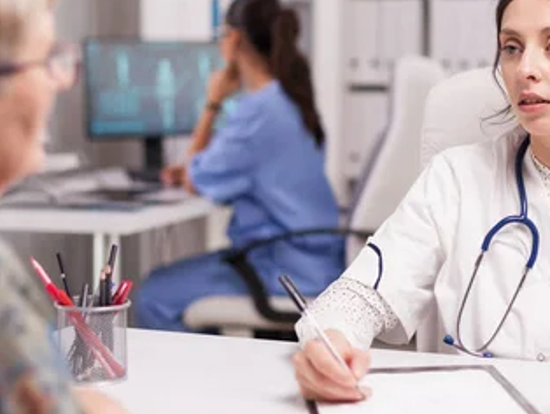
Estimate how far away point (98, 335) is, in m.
1.373
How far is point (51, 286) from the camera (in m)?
1.413
